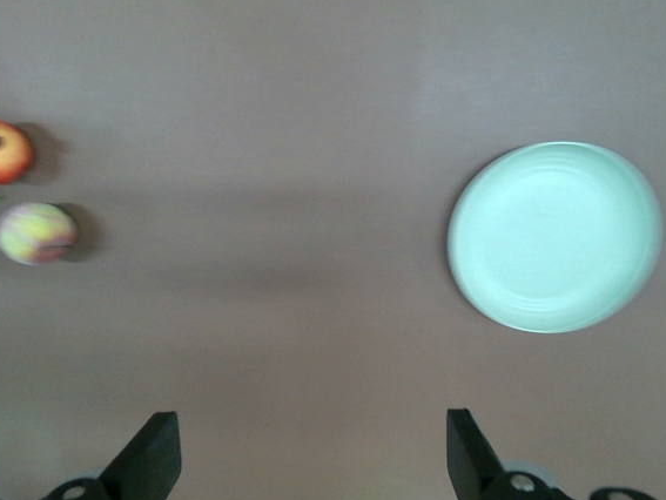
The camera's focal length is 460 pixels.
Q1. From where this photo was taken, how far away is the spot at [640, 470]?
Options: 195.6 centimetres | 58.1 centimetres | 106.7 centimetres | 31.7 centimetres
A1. 58.1 centimetres

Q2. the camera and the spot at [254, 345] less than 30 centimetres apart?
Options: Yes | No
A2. No

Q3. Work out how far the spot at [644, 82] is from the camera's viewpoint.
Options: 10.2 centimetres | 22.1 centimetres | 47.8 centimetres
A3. 47.8 centimetres

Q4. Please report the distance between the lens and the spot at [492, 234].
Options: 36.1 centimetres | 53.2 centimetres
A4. 53.2 centimetres

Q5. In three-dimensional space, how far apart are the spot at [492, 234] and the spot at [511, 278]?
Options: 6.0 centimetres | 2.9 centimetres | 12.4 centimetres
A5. 6.0 centimetres

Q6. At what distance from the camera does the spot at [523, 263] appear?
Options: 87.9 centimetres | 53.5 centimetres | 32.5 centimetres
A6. 53.5 centimetres

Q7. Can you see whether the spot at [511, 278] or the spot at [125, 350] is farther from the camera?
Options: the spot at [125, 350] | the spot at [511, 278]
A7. the spot at [125, 350]

